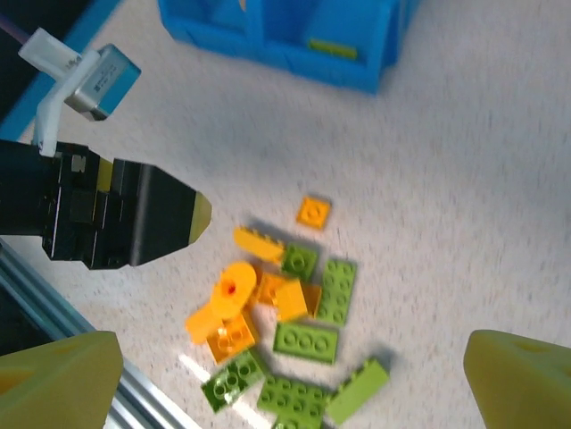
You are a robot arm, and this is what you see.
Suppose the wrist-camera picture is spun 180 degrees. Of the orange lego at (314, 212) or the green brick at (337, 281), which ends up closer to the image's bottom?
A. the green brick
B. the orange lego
B.
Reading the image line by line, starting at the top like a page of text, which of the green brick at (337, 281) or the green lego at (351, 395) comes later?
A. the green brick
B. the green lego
B.
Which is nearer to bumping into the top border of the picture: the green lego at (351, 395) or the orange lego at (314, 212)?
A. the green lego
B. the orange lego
B.
